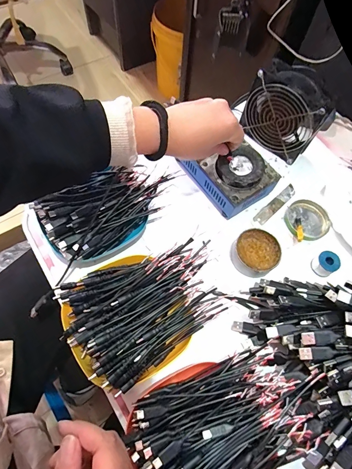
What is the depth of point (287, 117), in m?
0.445
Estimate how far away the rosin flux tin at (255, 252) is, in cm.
41.6
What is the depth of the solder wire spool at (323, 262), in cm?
41.5
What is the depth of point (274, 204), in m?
0.468
